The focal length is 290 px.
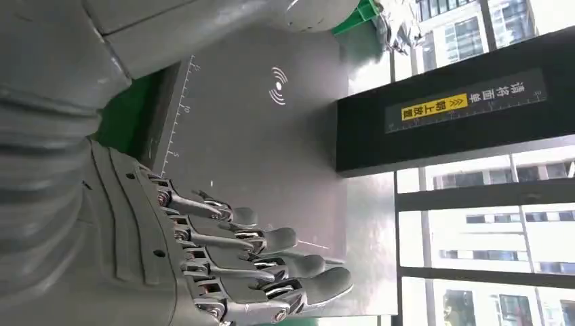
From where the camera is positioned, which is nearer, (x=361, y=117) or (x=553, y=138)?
(x=553, y=138)

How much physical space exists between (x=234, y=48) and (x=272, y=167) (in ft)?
0.472

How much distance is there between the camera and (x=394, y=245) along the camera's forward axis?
73.4cm

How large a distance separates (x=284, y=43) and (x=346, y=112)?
160 millimetres

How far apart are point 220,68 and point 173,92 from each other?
70mm

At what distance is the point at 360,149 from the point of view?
0.467m

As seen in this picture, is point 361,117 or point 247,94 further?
point 361,117

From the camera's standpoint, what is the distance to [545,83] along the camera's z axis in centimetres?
34.8

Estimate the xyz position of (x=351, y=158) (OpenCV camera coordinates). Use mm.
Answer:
(102, -10, 470)

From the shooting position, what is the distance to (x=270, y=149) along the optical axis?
0.356 metres

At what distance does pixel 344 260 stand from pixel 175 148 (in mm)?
339

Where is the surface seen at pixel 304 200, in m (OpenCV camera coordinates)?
(0.023, 0.048, 0.402)

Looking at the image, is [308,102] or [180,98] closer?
[180,98]

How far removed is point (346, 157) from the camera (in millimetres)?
477

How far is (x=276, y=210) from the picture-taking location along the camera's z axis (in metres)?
0.348

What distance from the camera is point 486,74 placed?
39.3 cm

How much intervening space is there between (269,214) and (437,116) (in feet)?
0.903

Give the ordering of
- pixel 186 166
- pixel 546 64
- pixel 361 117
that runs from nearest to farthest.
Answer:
pixel 186 166 < pixel 546 64 < pixel 361 117

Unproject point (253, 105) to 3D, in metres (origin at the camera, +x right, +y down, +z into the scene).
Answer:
(-0.041, -0.070, 0.344)

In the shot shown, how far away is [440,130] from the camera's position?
40.4 centimetres

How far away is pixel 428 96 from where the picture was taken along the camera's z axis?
1.416 feet

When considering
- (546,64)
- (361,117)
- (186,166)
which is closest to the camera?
(186,166)

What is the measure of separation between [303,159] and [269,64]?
5.38 inches
